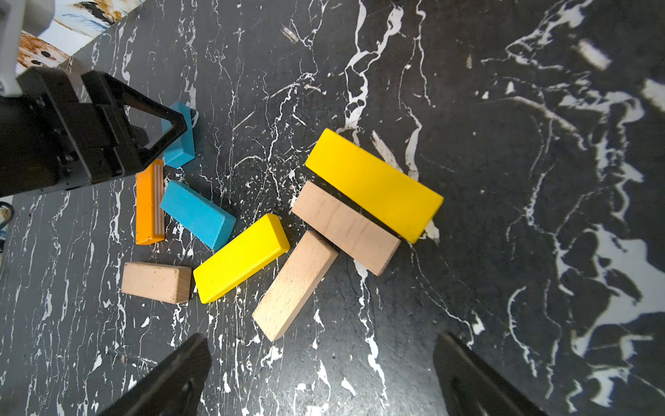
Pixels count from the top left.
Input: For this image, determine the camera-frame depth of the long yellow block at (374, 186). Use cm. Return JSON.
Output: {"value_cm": 14.8}
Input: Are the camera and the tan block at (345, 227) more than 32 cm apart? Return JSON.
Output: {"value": false}
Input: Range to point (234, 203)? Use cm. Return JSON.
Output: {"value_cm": 21.9}
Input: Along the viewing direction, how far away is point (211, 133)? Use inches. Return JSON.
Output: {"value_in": 9.7}
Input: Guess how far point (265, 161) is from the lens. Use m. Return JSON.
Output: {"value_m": 0.210}
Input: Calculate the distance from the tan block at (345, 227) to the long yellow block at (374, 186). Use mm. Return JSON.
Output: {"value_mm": 31}
